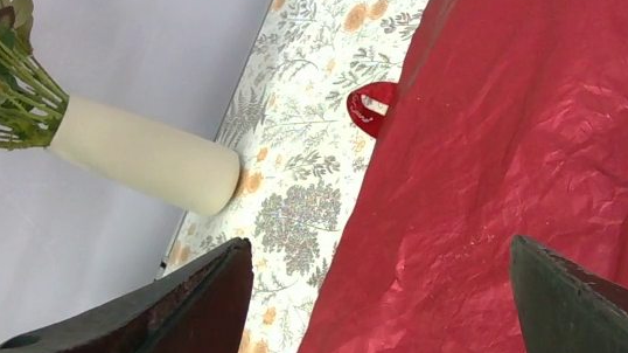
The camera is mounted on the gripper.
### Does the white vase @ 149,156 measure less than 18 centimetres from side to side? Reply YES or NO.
YES

